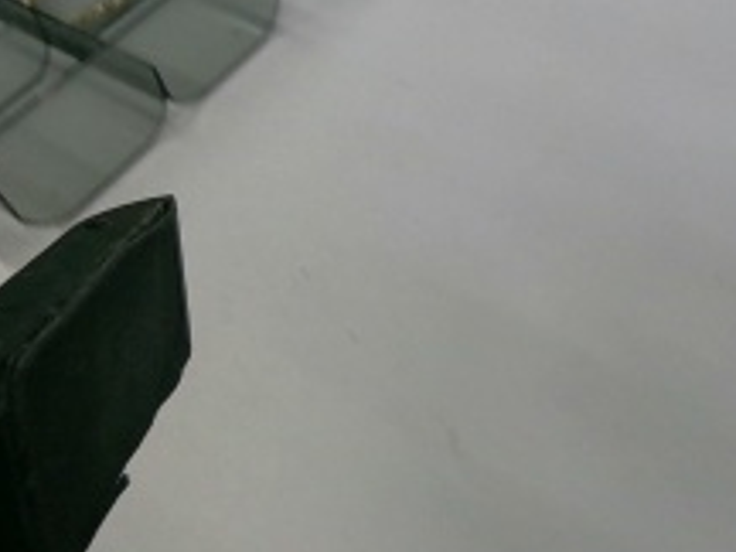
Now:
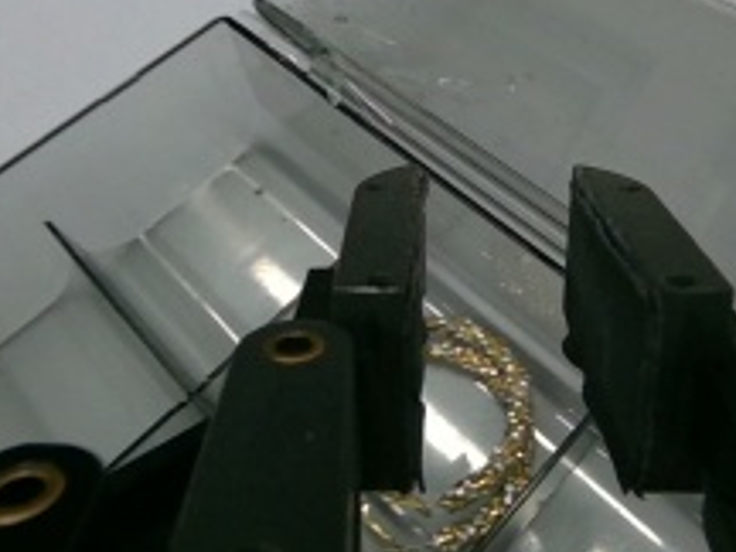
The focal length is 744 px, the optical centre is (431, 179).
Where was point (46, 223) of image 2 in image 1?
out of view
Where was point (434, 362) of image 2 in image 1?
out of view
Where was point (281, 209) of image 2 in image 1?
out of view
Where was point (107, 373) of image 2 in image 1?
out of view
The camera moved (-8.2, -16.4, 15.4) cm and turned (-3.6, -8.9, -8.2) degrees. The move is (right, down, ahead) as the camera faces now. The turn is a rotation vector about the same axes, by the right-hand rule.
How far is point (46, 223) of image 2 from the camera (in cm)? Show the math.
Match in image 1: out of view, so can't triangulate
Depth by eye ≈ 16.7 cm
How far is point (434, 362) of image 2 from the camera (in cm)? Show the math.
Match in image 1: out of view, so can't triangulate
Depth by eye ≈ 16.5 cm
